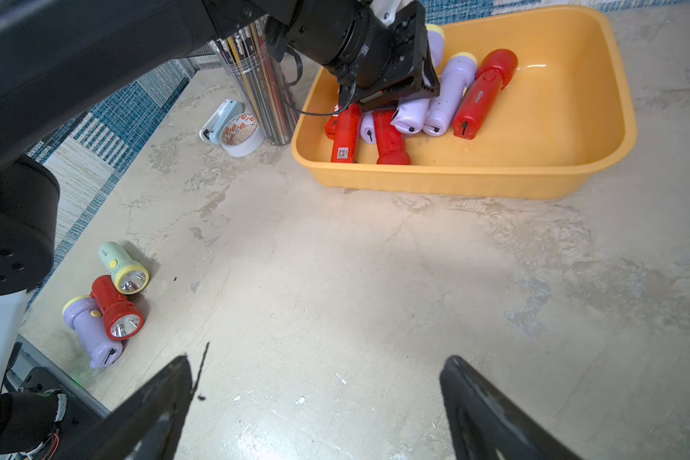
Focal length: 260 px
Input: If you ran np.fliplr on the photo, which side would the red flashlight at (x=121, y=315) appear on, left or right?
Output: right
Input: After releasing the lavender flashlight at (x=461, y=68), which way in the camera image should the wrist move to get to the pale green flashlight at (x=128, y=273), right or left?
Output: left
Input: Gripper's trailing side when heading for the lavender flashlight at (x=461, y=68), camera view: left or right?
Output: left
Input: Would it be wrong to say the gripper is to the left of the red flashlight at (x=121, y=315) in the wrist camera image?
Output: yes
